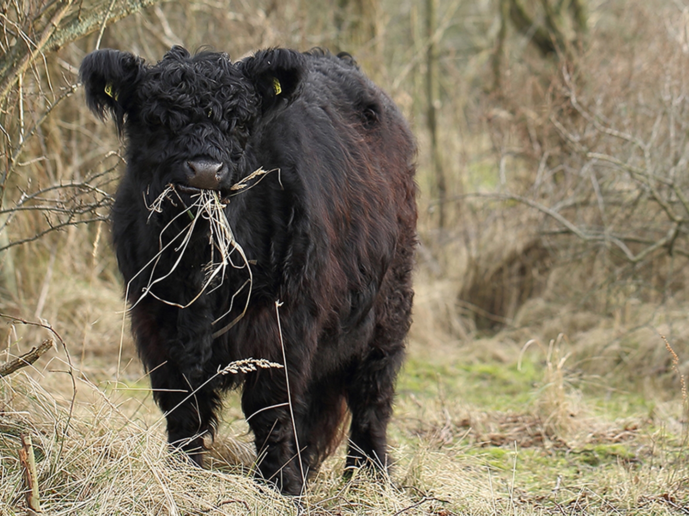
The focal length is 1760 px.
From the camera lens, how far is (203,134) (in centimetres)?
671

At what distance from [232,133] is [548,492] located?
2.93 metres

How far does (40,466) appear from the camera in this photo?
22.9 ft

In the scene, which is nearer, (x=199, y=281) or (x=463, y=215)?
(x=199, y=281)

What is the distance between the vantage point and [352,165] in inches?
335

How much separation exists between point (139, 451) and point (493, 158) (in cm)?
1292

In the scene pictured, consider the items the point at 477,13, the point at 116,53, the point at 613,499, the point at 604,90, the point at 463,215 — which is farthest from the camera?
the point at 477,13

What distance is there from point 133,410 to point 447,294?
22.0 ft

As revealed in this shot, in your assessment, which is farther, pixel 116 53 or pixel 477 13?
pixel 477 13

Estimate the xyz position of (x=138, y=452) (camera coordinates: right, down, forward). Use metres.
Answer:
(-0.84, 0.79, 7.20)

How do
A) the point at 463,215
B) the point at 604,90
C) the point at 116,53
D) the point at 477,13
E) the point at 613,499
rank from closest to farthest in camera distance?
the point at 116,53, the point at 613,499, the point at 604,90, the point at 463,215, the point at 477,13

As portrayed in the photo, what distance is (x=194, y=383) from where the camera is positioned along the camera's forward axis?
7411 millimetres

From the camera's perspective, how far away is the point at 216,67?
7.04 metres

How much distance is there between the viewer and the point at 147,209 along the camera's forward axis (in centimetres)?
714

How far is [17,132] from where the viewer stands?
9913 mm

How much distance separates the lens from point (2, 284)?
12910 millimetres

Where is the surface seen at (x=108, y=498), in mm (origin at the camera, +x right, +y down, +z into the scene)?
(-896, 914, 6695)

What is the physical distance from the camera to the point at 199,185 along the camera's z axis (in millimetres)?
6642

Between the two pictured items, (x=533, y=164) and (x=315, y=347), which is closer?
(x=315, y=347)

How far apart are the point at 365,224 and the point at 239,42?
28.8 ft

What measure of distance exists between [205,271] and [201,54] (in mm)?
942

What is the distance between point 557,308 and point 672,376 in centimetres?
303

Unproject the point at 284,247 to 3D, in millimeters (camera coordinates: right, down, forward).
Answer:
(-257, -44, 7534)
